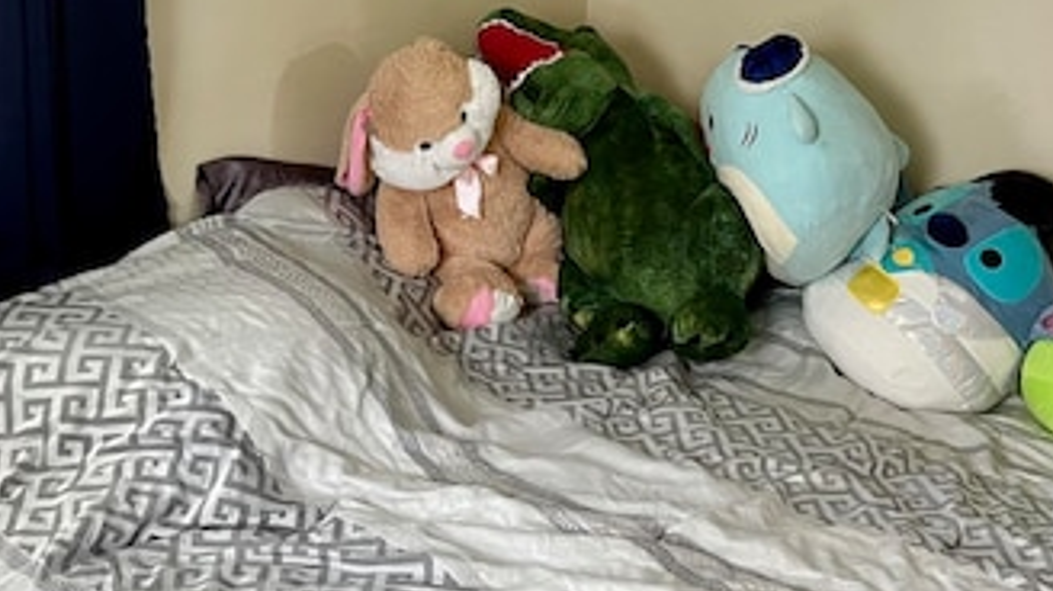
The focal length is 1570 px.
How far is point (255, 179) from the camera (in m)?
2.590
